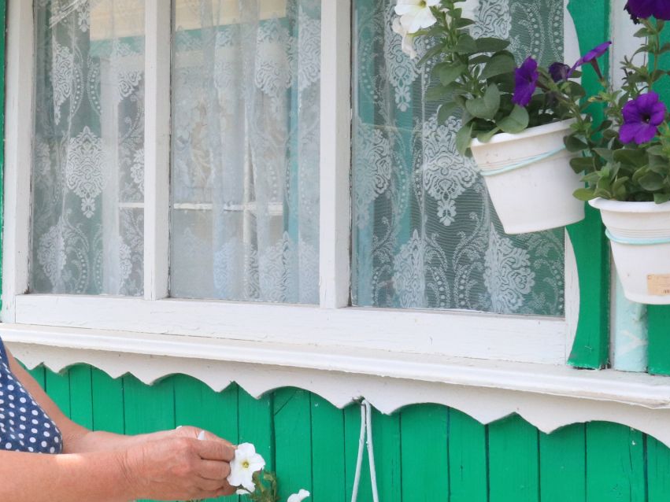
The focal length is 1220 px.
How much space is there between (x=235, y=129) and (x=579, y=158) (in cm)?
98

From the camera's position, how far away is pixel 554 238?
223 centimetres

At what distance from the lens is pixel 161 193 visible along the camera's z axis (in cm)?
286

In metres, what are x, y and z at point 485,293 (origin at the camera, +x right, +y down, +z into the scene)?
(0.28, 0.08, 2.32)

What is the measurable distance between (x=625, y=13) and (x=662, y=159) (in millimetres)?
360

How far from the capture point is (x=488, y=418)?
2.25 meters

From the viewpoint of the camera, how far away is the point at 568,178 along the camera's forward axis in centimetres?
203

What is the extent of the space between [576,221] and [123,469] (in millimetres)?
888

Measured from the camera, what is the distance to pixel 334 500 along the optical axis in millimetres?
2521

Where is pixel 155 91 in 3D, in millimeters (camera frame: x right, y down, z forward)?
(-422, -375, 2853)

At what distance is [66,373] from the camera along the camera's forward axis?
10.2ft

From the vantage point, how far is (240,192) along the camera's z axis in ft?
9.00

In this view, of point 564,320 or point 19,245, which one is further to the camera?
point 19,245

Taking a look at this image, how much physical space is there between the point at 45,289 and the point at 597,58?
5.45ft

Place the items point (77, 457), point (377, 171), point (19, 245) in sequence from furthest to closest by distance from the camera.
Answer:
point (19, 245) > point (377, 171) > point (77, 457)

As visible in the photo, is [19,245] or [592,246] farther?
[19,245]

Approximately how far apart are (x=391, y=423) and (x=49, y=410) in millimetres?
699

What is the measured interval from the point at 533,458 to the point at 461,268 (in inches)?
14.8

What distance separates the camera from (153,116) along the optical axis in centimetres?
285

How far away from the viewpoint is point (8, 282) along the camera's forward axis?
10.4 feet

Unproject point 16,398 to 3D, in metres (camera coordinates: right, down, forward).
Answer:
(-0.60, 0.28, 2.28)

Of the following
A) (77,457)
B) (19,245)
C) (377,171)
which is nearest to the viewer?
(77,457)
